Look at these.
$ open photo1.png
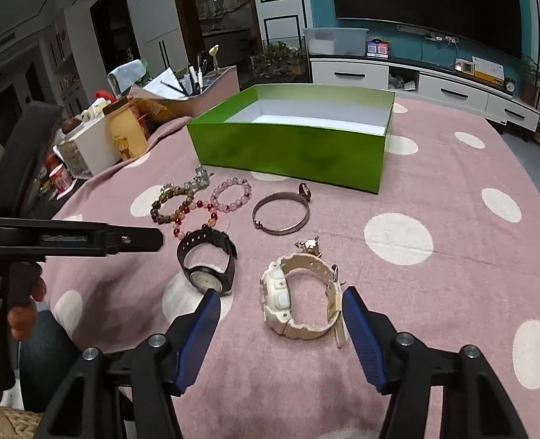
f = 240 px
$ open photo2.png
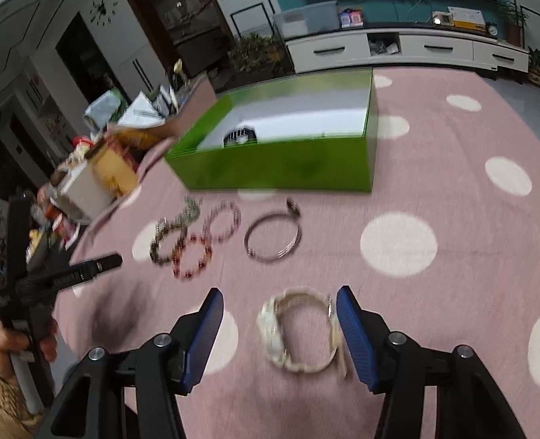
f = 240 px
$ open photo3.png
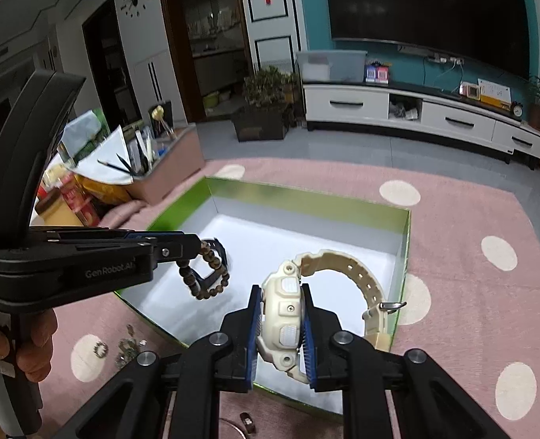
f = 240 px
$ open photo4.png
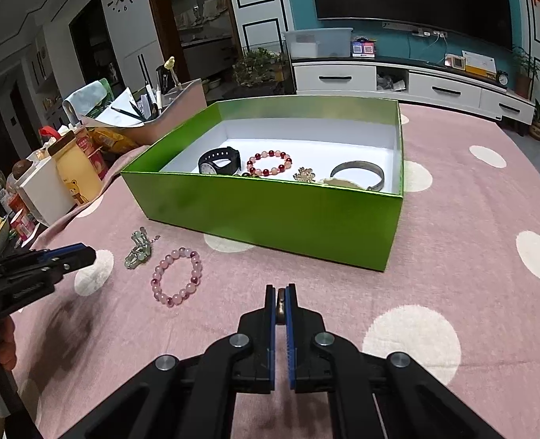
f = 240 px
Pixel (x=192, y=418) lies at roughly 0.043 m from the camera.
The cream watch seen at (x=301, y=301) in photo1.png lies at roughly 0.186 m from the camera.
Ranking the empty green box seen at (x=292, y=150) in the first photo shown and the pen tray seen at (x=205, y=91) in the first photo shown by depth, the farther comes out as the pen tray.
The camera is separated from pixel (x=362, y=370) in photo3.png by 0.059 m.
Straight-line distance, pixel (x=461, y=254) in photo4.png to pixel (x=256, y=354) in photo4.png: 0.192 m.
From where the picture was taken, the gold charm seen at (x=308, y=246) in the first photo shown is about 0.210 m away.
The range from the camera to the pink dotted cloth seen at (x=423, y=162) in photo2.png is 0.243 m.
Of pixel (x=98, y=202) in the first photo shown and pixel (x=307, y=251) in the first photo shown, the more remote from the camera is pixel (x=98, y=202) in the first photo shown.
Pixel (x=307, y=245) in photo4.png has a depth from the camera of 0.184 m.
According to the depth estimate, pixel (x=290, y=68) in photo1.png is 1.784 m from the camera.
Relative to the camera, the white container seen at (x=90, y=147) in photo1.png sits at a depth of 0.414 m.
